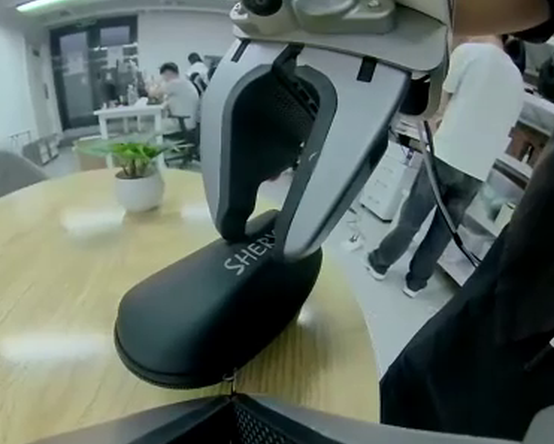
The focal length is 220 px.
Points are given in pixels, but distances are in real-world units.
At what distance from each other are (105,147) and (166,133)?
2.46 m

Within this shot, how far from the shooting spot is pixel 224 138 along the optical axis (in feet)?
0.41

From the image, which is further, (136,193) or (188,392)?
(136,193)

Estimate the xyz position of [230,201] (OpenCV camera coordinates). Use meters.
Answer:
(-0.026, -0.012, 0.128)

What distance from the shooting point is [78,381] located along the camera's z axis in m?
0.07

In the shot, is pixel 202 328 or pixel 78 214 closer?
pixel 202 328

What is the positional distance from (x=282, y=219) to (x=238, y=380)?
0.09 m

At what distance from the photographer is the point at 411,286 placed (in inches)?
55.13

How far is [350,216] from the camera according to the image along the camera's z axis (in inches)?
90.13

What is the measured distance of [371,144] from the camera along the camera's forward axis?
0.311ft

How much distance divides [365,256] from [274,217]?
66.93 inches

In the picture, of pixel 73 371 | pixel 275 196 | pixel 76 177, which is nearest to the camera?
pixel 73 371

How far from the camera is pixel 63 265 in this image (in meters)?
0.15

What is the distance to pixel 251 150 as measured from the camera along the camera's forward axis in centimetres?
13.8

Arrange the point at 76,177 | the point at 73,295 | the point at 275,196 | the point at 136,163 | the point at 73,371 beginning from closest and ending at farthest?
1. the point at 73,371
2. the point at 73,295
3. the point at 136,163
4. the point at 76,177
5. the point at 275,196

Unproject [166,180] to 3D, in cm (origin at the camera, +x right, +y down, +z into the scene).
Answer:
(-17.8, -7.6, 35.1)

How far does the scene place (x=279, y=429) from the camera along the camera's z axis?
0.06 metres

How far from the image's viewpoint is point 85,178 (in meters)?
0.33

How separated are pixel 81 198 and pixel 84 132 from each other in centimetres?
525.6

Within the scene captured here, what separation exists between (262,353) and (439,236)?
151.5 centimetres

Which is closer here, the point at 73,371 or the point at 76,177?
the point at 73,371

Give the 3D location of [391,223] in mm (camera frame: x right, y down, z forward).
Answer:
(1160, -21, 2276)

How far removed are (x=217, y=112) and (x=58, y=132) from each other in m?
5.68
